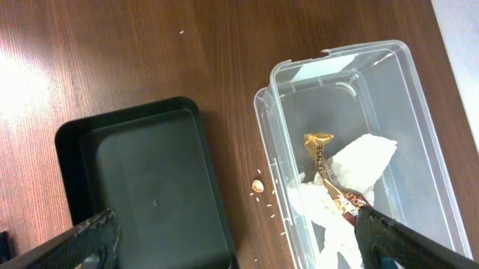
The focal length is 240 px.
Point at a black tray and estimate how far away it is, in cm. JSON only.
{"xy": [133, 152], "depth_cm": 35.3}
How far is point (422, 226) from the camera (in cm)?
34.6
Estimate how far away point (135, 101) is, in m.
0.362
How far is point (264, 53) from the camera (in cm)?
39.5
